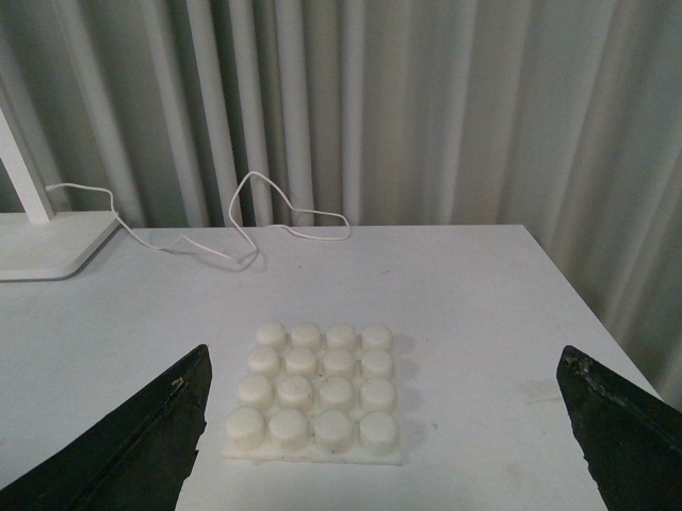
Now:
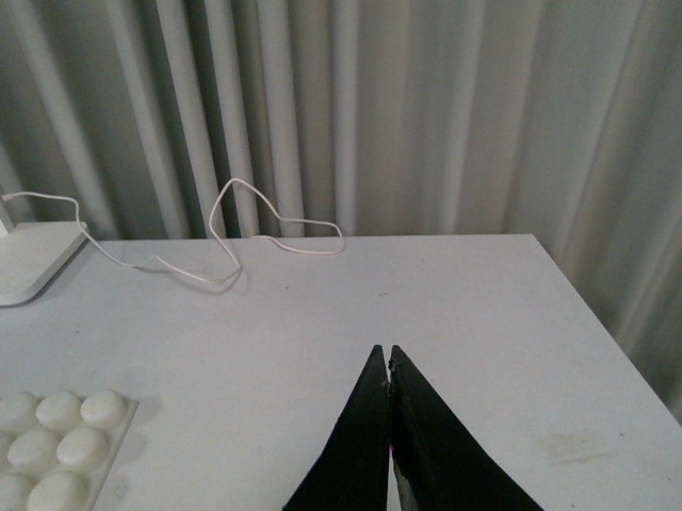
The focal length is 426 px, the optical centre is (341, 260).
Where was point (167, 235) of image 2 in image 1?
[189, 224]
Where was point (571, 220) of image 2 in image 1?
[559, 211]
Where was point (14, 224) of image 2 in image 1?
[54, 212]
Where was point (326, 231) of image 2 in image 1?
[334, 221]
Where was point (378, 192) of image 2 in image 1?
[382, 185]
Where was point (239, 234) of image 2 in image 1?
[254, 223]
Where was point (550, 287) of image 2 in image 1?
[536, 267]
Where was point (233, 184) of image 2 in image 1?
[251, 177]
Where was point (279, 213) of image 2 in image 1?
[292, 203]
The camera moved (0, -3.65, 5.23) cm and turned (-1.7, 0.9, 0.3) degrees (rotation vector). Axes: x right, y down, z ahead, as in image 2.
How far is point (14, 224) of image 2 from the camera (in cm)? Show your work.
Same point in image 1: (54, 212)
Lens distortion: small
With the camera's turn undone = (54, 212) rotated by (1.7, -0.9, -0.3) degrees = (43, 200)
Parallax in x = 43 - 14 = 29 px
Pixels from centre = 43 - 341 = -298 px
Depth = (focal length × move right - pixels from centre × move ahead) / parallax = (426 × 0 - (-298) × 5.23) / 29 = (0 - (-1558.54)) / 29 = 1558.54 / 29 = 53.7 cm
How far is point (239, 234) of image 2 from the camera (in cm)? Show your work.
Same point in image 1: (254, 223)
Lens distortion: small
With the camera's turn undone = (254, 223) rotated by (1.7, -0.9, -0.3) degrees = (247, 211)
Parallax in y = 211 - 234 = -23 px
Pixels from centre = 211 - 260 = -49 px
Depth = (focal length × move down - pixels from centre × move ahead) / parallax = (426 × (-3.65) - (-49) × 5.23) / (-23) = (-1554.9 - (-256.27)) / (-23) = -1298.63 / (-23) = 56.5 cm
